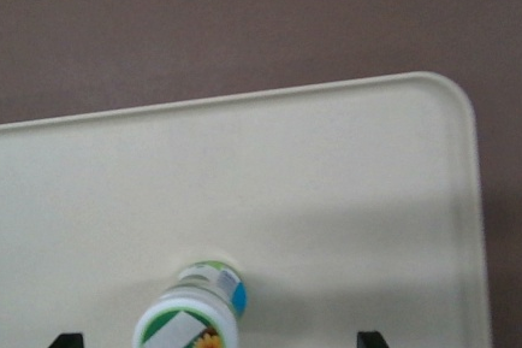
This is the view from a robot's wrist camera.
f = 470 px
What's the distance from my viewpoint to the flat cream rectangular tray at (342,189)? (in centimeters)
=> about 31.3 centimeters
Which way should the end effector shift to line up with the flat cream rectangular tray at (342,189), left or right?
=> right
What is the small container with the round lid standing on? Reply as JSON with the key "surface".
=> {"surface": "tray"}
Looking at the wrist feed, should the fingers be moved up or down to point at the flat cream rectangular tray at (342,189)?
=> up
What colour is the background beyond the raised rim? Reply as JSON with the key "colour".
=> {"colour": "brown"}
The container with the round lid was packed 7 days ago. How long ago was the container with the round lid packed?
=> 7 days ago
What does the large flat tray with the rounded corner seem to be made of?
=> It seems to be made of smooth moulded plastic.
